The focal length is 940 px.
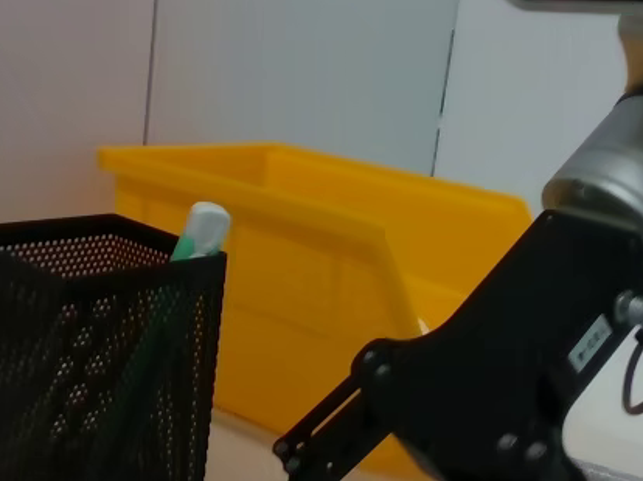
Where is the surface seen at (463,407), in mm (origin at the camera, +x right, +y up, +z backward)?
(39, -46, -260)

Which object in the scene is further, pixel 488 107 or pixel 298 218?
pixel 488 107

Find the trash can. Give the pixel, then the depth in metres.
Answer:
(325, 262), 0.423 metres

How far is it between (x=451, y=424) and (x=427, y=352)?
2.3cm

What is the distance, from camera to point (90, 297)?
1.043 feet

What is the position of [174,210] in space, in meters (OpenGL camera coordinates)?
(-0.073, 0.015, -0.479)

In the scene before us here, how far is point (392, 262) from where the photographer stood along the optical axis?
15.79 inches

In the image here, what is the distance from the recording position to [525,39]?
0.859m

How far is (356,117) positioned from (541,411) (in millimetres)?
542

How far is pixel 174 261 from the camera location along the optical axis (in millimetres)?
340

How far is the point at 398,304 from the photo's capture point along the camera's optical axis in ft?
1.313

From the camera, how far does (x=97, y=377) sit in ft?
1.081

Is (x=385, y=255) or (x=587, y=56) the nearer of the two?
(x=385, y=255)

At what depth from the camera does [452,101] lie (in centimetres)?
90.3

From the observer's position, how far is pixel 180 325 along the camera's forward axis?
1.147 feet

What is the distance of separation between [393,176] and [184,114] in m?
0.142

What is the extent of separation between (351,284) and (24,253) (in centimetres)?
13.5

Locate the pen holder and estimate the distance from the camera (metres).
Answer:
(76, 418), 0.329 metres

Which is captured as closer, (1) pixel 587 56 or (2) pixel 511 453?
(2) pixel 511 453
